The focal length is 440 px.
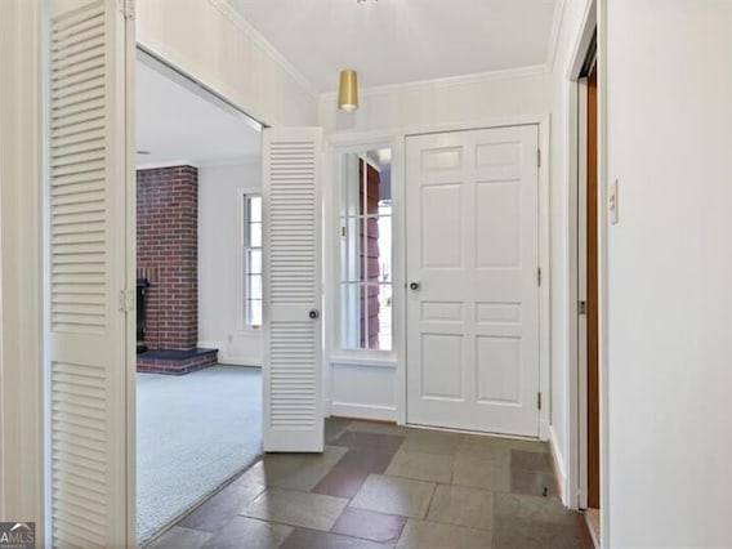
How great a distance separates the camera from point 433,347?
3.17m

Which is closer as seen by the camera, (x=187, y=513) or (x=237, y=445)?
(x=187, y=513)

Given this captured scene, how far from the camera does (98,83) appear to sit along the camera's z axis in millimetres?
1437

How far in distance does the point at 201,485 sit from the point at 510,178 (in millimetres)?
2632

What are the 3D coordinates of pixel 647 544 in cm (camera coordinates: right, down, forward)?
(65, 62, 101)

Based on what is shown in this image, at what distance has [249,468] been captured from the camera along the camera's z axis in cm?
251

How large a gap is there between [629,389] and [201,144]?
15.9ft

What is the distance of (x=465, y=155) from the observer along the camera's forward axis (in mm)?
3068

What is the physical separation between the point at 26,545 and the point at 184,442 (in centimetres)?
159

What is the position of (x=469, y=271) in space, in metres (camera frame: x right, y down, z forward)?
(0.73, -0.02, 3.07)

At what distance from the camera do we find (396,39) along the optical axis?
261 centimetres

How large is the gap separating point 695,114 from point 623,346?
2.15ft

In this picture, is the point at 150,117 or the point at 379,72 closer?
the point at 379,72

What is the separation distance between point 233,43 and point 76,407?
1.97 metres

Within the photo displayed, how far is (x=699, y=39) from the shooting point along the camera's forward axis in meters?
0.77

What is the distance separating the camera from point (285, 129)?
8.92ft

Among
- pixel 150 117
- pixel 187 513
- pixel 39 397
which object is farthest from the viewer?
pixel 150 117

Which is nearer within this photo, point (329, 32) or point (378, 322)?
point (329, 32)

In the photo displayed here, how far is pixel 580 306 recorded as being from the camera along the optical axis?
2.08 m

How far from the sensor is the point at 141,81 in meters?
3.21

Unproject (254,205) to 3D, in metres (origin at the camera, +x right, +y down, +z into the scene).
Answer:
(-1.42, -0.88, 5.58)

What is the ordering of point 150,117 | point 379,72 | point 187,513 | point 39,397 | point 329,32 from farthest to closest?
point 150,117
point 379,72
point 329,32
point 187,513
point 39,397

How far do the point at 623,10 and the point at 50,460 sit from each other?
2225mm
